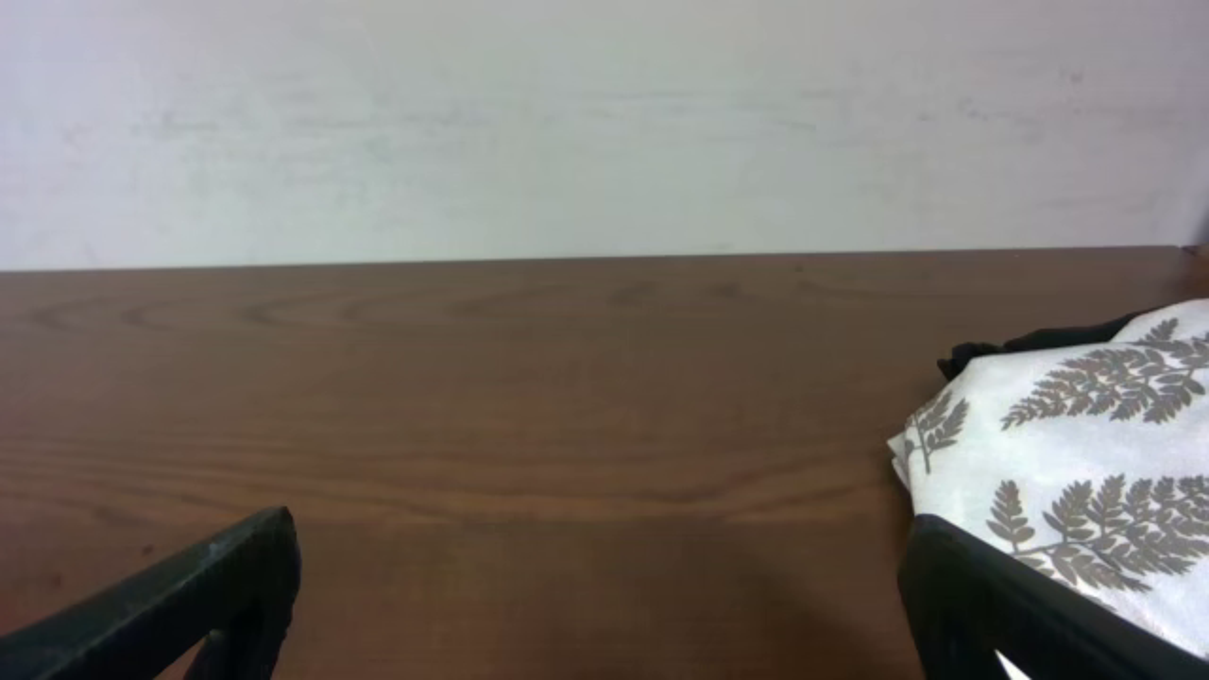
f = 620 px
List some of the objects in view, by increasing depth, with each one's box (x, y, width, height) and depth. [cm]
- white leaf-print cloth: [890, 300, 319, 355], 24.2 cm
- black cloth: [937, 310, 213, 72], 33.2 cm

